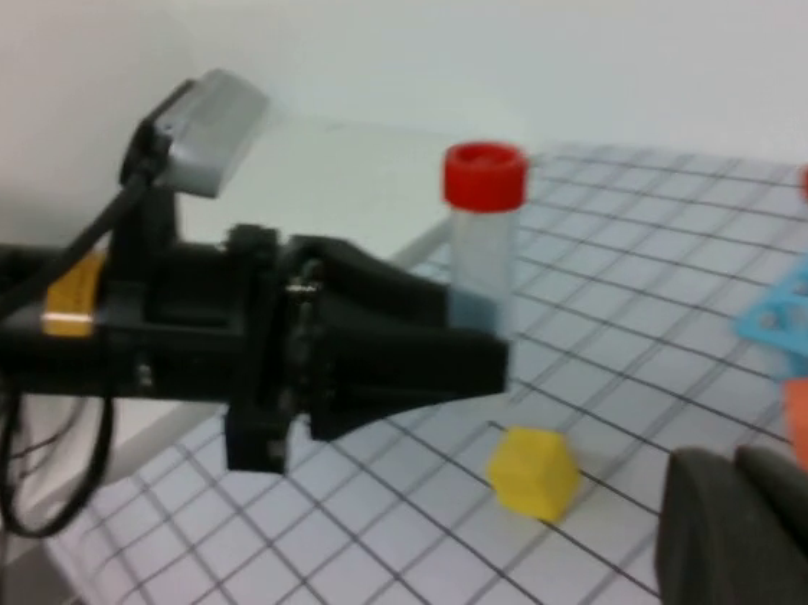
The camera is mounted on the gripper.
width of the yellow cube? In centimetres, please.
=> 5.1 centimeters
